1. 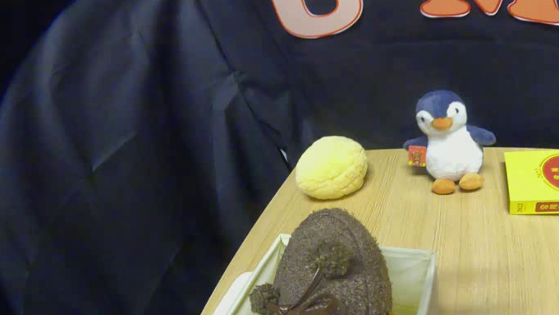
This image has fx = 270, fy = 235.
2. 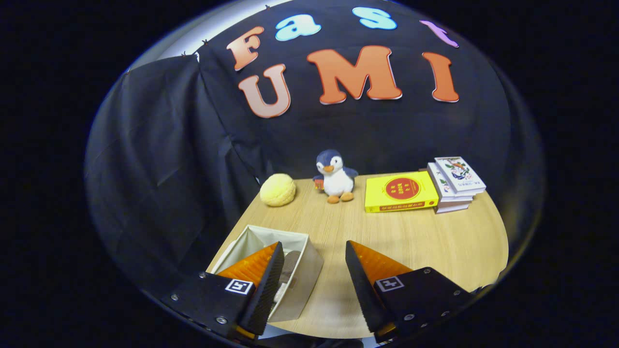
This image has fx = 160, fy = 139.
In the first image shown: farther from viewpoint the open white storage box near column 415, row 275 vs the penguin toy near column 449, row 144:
penguin toy
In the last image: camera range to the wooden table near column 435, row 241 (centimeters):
33.7
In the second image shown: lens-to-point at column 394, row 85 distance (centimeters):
47.4
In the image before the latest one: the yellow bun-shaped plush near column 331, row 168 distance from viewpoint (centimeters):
53.7
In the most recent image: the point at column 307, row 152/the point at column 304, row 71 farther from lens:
point at column 307, row 152
